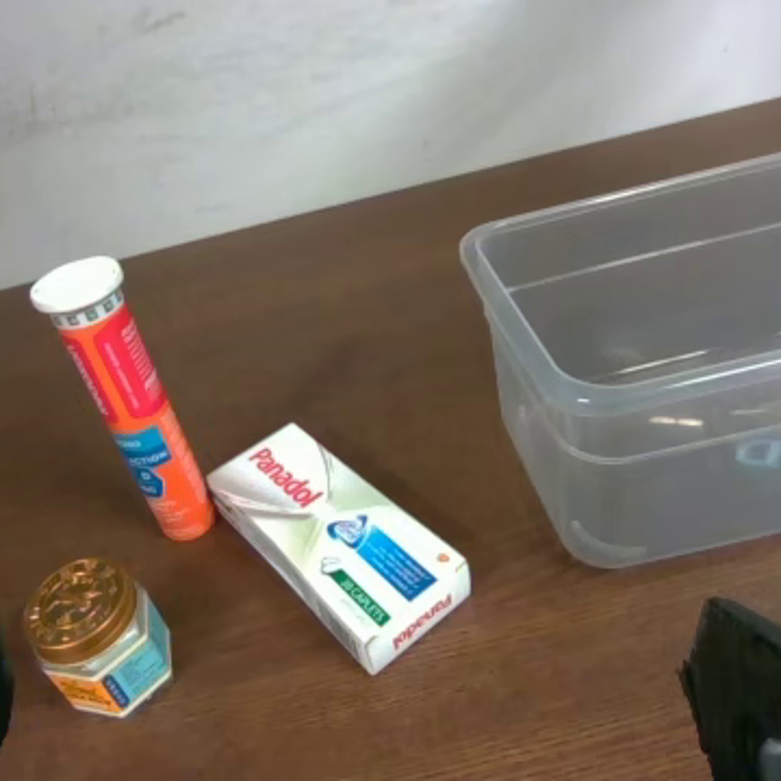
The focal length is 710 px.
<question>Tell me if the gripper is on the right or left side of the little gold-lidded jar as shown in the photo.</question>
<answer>right</answer>
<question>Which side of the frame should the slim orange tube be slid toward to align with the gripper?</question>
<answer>right</answer>
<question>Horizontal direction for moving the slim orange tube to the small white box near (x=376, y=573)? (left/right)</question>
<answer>right</answer>
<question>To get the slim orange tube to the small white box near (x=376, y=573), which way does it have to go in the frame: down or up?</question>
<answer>down</answer>
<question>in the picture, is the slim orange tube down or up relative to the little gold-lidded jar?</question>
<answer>up</answer>
